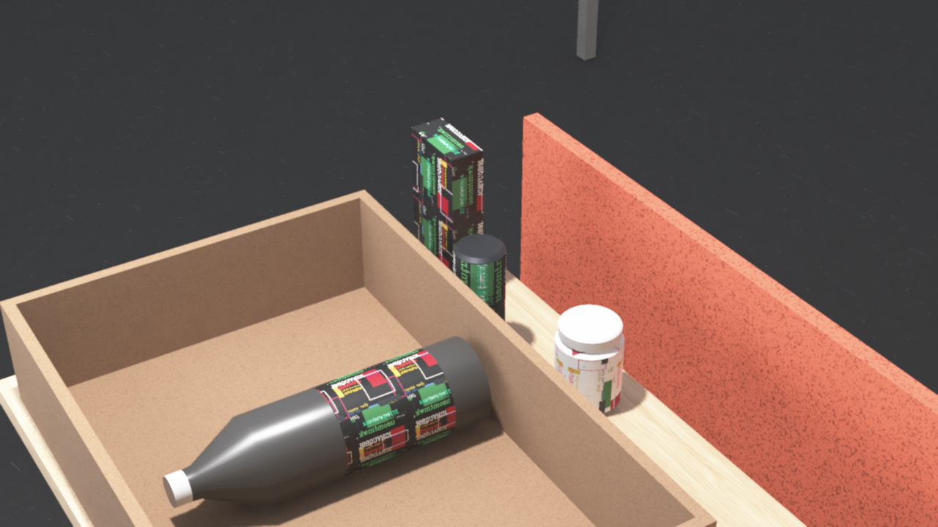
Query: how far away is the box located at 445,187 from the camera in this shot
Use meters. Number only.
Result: 1.58
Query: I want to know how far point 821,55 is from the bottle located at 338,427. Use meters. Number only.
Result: 2.56
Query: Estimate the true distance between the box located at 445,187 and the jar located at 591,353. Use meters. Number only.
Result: 0.25
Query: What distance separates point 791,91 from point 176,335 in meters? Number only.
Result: 2.23
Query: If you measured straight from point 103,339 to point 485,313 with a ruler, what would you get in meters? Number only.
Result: 0.40
